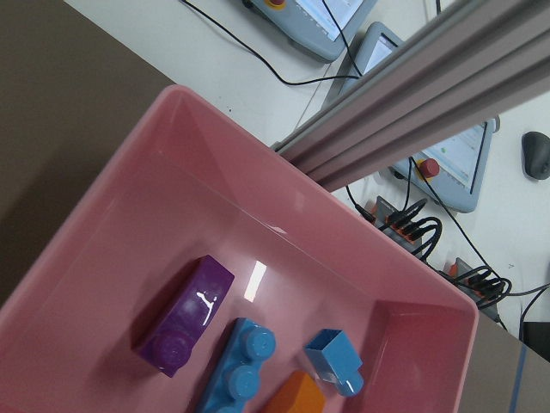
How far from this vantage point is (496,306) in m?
0.64

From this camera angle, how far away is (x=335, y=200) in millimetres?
315

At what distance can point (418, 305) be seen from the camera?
401 mm

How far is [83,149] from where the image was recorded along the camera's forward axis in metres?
0.33

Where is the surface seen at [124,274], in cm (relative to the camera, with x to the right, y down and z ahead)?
(-12.2, 5.3, 32.4)

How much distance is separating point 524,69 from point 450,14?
47 millimetres

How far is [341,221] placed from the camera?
1.089ft

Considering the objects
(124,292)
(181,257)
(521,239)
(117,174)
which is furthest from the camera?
(521,239)

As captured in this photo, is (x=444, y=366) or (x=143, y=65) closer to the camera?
(x=444, y=366)

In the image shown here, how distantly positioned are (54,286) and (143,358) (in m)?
0.09

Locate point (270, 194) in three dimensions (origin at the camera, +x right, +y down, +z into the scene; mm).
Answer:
(-4, -13, 342)

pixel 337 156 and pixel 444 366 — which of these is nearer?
pixel 337 156

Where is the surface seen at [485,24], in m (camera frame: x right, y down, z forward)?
(0.101, -0.089, 0.192)

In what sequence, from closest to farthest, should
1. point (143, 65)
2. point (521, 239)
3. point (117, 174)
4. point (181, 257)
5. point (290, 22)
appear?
point (117, 174), point (181, 257), point (143, 65), point (290, 22), point (521, 239)

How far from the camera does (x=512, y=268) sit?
2.393 feet

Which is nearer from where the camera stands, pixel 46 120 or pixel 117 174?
pixel 117 174

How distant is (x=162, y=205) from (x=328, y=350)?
196 mm

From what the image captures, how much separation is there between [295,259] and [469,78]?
0.23m

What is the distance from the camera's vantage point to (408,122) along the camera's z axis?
0.27m

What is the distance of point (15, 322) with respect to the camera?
24.0cm

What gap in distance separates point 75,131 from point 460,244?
605 mm

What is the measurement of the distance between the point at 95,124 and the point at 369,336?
0.34m

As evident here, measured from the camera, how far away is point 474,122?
9.55 inches
